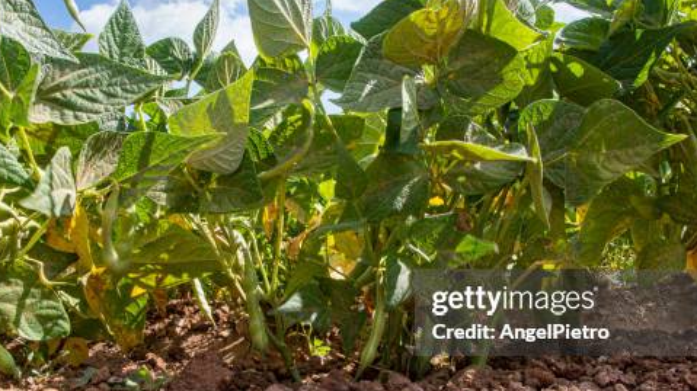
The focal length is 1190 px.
Estimate the real-world distance between the large green leaf at (89,89) and the green stem at (28,153).
Answer:
about 7.6cm
How far do you reckon point (448,99) is from point (184,195)?
Answer:
about 25.7cm
How much distance separates the camera from the large green leaf at (89,89)?
Answer:
about 103.1cm
Is the gap between the camera and the green stem at (28,153) smaller than 200cm?
Answer:
yes
How far does the camera sit from point (496,83)?
Answer:
about 105.5cm
how far apart point (496,83) and point (28,307)
Answer:
about 47.1cm
Tell me if point (448,99) is beyond 200cm from the camera.
Answer:
no
How far away does point (184,195) sit from the point where this was shot?
Answer:
about 108.9cm
